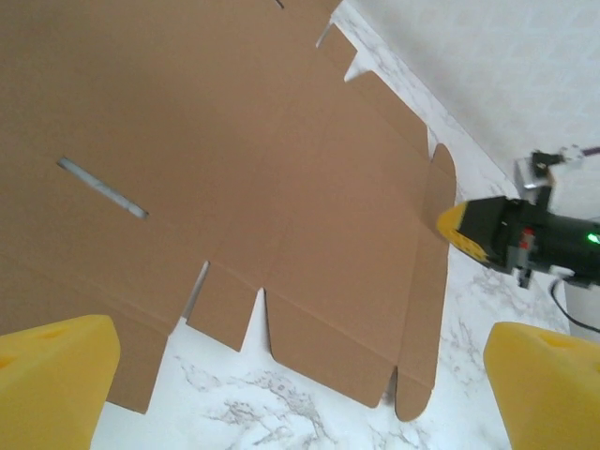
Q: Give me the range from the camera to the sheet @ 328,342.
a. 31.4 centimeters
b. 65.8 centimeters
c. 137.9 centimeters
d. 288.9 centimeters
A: a
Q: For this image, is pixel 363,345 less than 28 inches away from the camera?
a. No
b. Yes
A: b
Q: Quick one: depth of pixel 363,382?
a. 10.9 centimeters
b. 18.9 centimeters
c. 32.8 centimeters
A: c
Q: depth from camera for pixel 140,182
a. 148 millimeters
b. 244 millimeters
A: b
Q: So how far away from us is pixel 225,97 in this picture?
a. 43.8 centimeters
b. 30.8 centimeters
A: b
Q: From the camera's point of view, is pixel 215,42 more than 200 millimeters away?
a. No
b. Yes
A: b
